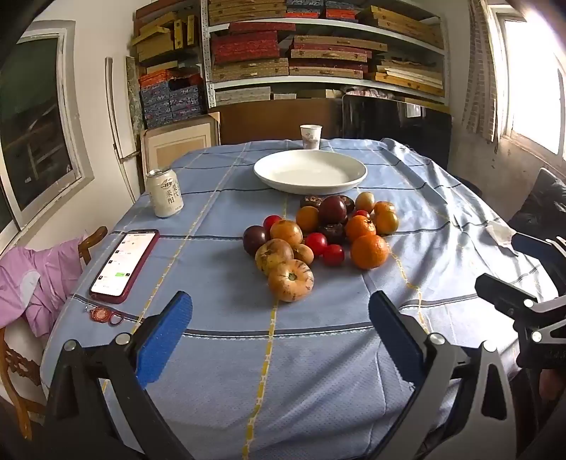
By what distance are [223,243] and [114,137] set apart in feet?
4.88

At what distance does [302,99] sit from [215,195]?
123.3 centimetres

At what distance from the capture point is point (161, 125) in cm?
138.2

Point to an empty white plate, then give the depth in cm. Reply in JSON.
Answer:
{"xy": [310, 171], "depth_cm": 52.3}

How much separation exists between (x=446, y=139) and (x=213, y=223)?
1.86 m

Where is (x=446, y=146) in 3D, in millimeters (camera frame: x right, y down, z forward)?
(1353, -704, 1276)

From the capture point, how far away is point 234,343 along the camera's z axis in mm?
182

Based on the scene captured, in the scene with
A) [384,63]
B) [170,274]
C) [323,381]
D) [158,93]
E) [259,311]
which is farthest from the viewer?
[158,93]

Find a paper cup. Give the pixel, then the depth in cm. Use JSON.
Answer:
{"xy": [310, 137], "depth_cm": 65.8}

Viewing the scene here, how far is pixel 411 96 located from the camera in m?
1.24

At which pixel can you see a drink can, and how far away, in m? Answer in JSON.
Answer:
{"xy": [165, 192], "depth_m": 0.361}

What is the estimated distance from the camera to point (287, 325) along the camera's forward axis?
0.20 meters

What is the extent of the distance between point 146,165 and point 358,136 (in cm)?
158.0

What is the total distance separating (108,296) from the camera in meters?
0.22

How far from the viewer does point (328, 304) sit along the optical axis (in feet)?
0.70

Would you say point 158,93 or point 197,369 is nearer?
point 197,369

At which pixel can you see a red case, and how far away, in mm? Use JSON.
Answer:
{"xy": [125, 265], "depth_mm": 268}

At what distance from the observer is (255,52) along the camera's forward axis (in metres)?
1.03

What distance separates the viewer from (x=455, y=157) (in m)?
1.28

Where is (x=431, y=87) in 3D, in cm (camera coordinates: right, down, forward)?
(119.3, -115.2, 110.3)

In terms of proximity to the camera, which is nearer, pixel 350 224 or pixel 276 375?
pixel 276 375
